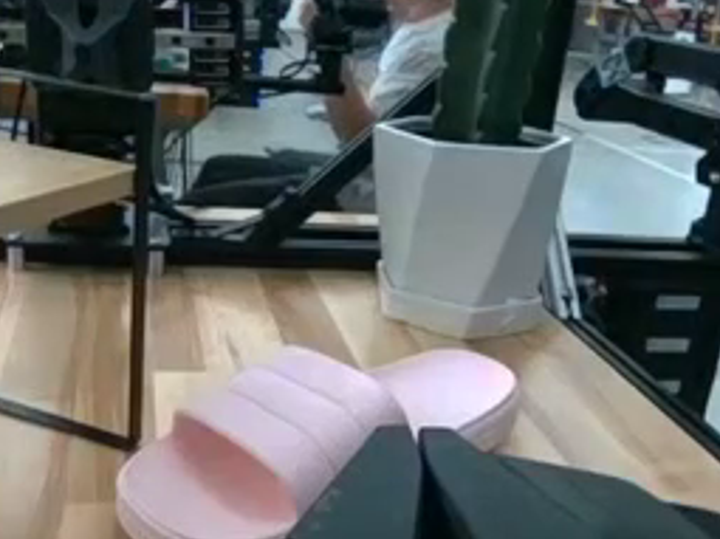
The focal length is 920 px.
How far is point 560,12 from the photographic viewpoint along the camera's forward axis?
698 mm

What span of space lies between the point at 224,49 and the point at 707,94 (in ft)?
1.677

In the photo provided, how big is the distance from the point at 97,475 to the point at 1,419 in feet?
0.258

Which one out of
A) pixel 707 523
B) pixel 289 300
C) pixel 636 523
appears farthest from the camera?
pixel 289 300

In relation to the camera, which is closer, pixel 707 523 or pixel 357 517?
pixel 357 517

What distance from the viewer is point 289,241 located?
788mm

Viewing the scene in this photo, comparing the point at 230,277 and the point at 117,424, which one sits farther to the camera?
the point at 230,277

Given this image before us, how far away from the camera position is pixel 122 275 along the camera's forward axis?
720mm

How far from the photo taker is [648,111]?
0.870m

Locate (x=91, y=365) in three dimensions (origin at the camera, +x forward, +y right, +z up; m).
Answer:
(0.557, -0.165, -0.059)

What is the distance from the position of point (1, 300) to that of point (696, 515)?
1.568 ft

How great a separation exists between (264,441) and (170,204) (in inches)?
18.00

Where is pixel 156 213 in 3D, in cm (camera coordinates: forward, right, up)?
(77.4, -17.2, 4.7)

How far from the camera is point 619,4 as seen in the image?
4.367 meters

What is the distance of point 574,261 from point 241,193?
308 mm

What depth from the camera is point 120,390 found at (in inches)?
20.94

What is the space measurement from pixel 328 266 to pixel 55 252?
8.85 inches

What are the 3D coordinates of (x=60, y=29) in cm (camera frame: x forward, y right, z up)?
(56.4, -18.4, 14.6)

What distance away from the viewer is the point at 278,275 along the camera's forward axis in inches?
29.98

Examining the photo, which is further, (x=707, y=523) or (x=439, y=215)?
(x=439, y=215)

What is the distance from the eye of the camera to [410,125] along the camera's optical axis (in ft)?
2.303

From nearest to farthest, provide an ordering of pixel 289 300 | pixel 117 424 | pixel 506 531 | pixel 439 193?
pixel 506 531
pixel 117 424
pixel 439 193
pixel 289 300

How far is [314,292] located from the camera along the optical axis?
0.733 metres
